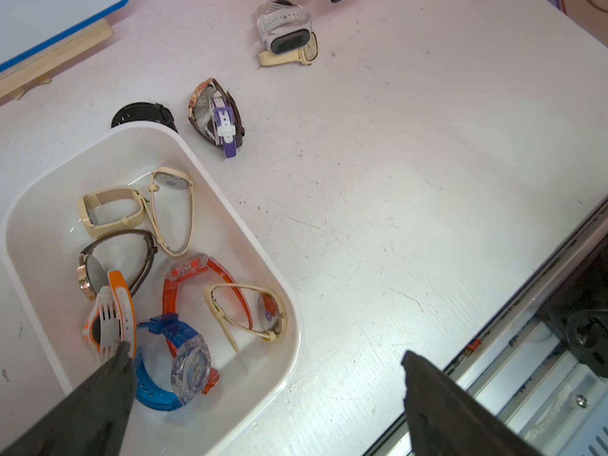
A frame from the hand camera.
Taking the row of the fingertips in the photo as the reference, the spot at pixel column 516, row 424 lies below it.
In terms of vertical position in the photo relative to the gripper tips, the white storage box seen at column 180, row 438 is further down.
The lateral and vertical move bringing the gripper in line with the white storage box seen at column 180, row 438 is 66 mm to the left and 159 mm down.
